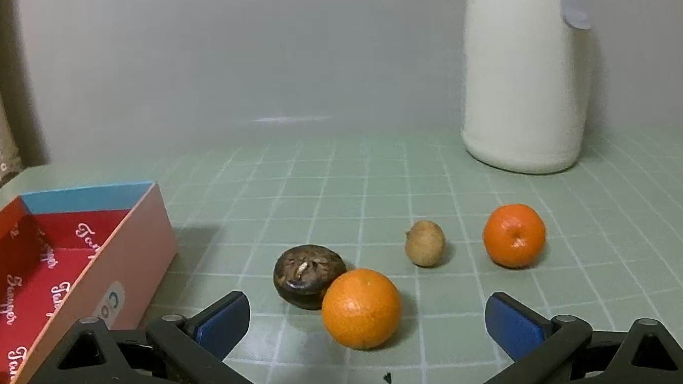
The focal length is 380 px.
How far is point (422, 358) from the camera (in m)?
0.166
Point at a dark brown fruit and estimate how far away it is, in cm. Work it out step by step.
Location: (309, 276)
Edge pixels: (284, 298), (326, 247)
Size in pixels = √((326 − 284)² + (298 − 247)²) = 66 px
True size ≈ 3.5 cm
Distance = focal length × true size / size in pixels = 380 × 3.5 / 66 = 20.2 cm
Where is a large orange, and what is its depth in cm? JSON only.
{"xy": [362, 308], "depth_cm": 15.9}
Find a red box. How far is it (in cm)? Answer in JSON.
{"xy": [132, 240], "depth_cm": 18.5}
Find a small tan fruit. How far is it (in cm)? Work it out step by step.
Location: (423, 243)
Edge pixels: (422, 267), (429, 220)
Size in pixels = √((429 − 422)² + (267 − 220)²) = 48 px
True size ≈ 2.8 cm
Distance = focal length × true size / size in pixels = 380 × 2.8 / 48 = 22.2 cm
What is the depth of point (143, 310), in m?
0.190
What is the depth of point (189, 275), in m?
0.224
